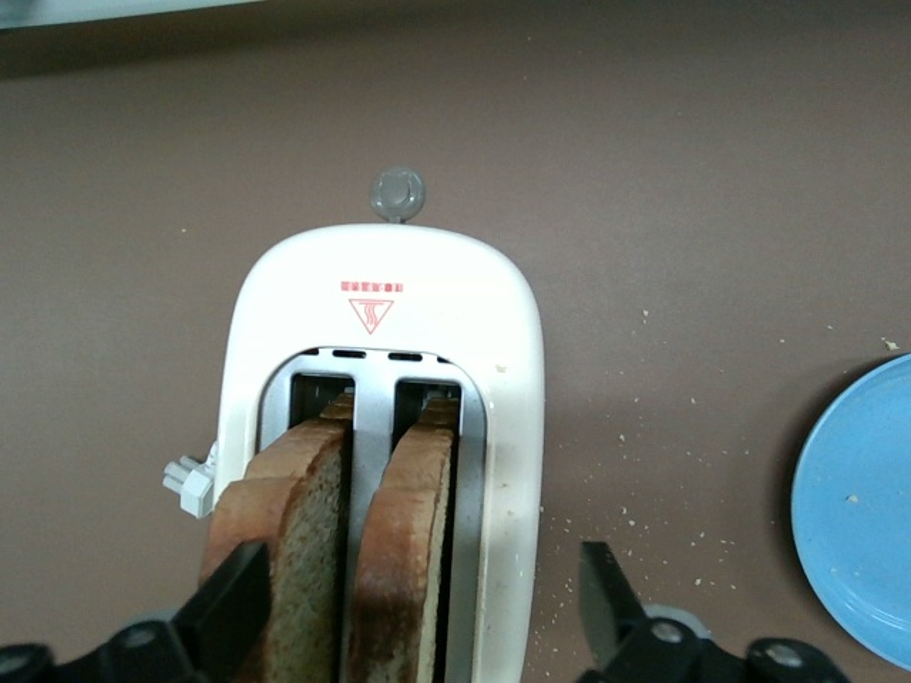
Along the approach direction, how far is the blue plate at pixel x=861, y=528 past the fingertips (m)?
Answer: The blue plate at pixel x=861, y=528 is 0.171 m ahead.
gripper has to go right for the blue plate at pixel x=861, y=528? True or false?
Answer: True
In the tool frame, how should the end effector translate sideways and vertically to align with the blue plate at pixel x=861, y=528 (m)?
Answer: Move 0.260 m to the right and 0.066 m down.
